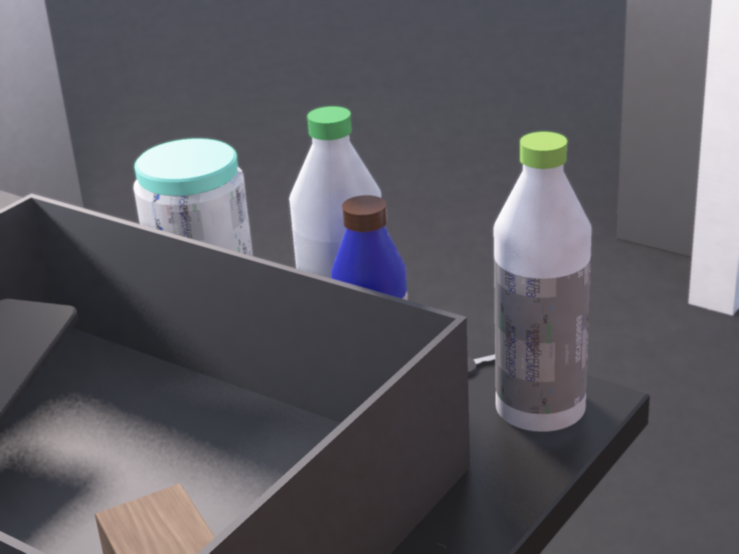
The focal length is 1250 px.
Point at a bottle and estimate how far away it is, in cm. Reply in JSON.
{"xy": [542, 293], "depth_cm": 82.6}
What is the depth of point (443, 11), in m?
4.394
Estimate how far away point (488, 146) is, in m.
3.349
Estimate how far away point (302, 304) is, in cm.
86.7
